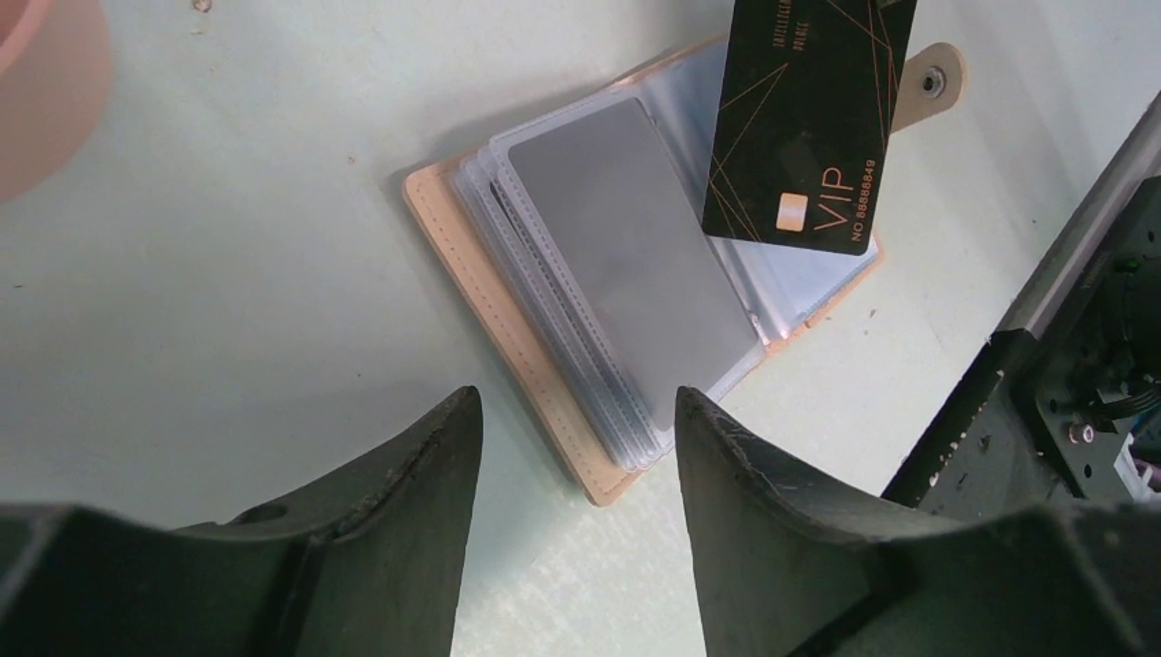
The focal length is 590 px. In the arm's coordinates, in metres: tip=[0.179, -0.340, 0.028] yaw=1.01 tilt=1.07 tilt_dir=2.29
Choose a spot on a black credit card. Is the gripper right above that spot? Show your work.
Black credit card: at (816, 48)
Spot straight below the gripper: (554, 400)
Error right in the image: about 0.067 m
Error up in the image: about 0.101 m
Image right, in the arm's axes = (cos(yaw), sin(yaw)) = (cos(1.01), sin(1.01)) = (0.532, 0.847)
Image up, in the arm's axes = (-sin(yaw), cos(yaw)) = (-0.847, 0.532)
Move = error right * image right + error up * image up = 0.067 * (0.532, 0.847) + 0.101 * (-0.847, 0.532) = (-0.050, 0.110) m
Goal = tip + move = (0.179, -0.340) + (-0.050, 0.110) = (0.129, -0.230) m
Distance to move = sqrt((-0.050)^2 + 0.110^2) = 0.121 m
Lined up (within 0.02 m)? 0.121 >= 0.02, so no
